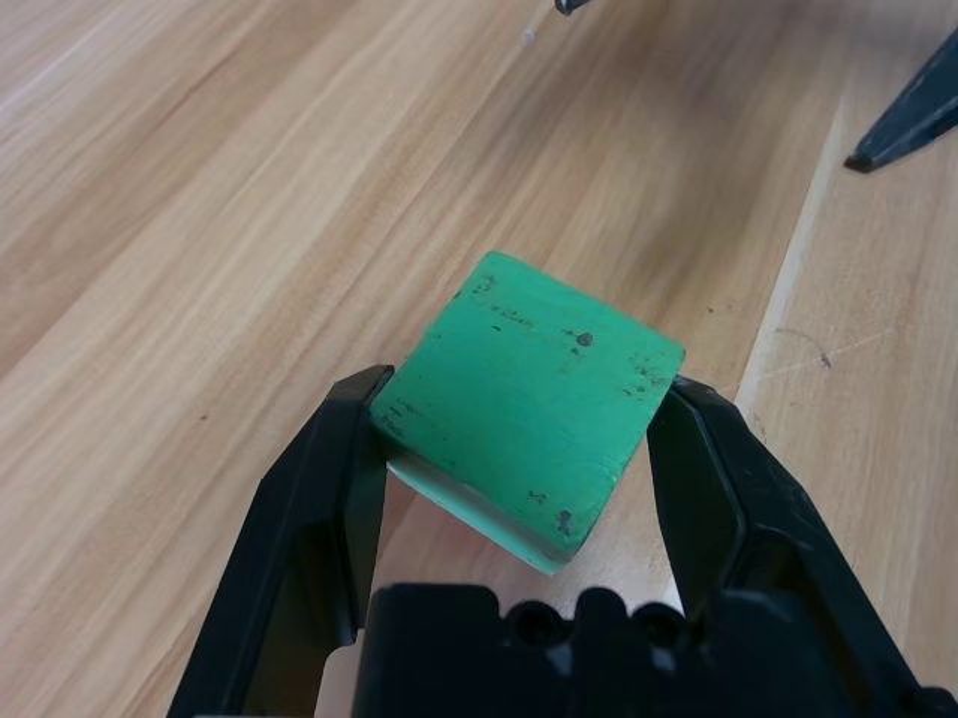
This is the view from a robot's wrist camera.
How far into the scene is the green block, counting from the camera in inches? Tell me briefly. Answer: From the viewpoint of this photo, the green block is 3.8 inches away.
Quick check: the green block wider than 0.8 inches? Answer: Yes.
